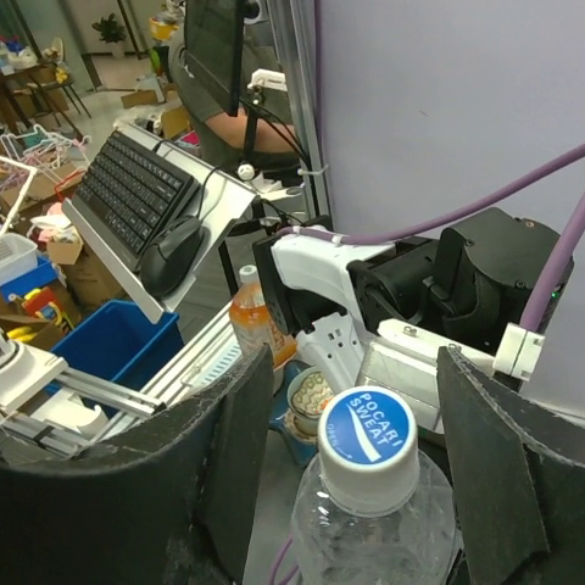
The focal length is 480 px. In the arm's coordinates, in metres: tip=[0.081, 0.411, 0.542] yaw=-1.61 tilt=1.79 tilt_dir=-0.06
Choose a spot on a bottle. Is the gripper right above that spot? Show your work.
Bottle: at (373, 521)
Where the gripper would land: (357, 377)
Offset right in the picture ~ 0.002 m
Offset up in the picture ~ -0.029 m
Picture right, in the arm's axes = (cos(yaw), sin(yaw)) = (cos(-1.61), sin(-1.61)) = (-0.039, -0.999)
Picture up, in the arm's axes = (-sin(yaw), cos(yaw)) = (0.999, -0.039)
Move = offset right * picture right + offset up * picture up = 0.002 * (-0.039, -0.999) + (-0.029) * (0.999, -0.039) = (-0.029, -0.001) m
Target = tip + move = (0.081, 0.411) + (-0.029, -0.001) = (0.052, 0.410) m
Distance to move = sqrt((-0.029)**2 + (-0.001)**2) = 0.029 m
Lined up (within 0.02 m)? 0.029 >= 0.02, so no
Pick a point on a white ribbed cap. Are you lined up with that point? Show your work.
White ribbed cap: at (368, 435)
Where the gripper would land: (357, 377)
Offset right in the picture ~ 0.003 m
Offset up in the picture ~ -0.021 m
Picture right, in the arm's axes = (cos(yaw), sin(yaw)) = (cos(-1.61), sin(-1.61)) = (-0.039, -0.999)
Picture up, in the arm's axes = (-sin(yaw), cos(yaw)) = (0.999, -0.039)
Move = offset right * picture right + offset up * picture up = 0.003 * (-0.039, -0.999) + (-0.021) * (0.999, -0.039) = (-0.021, -0.002) m
Target = tip + move = (0.081, 0.411) + (-0.021, -0.002) = (0.060, 0.409) m
Distance to move = sqrt((-0.021)**2 + (-0.002)**2) = 0.021 m
Lined up (within 0.02 m)? 0.021 >= 0.02, so no
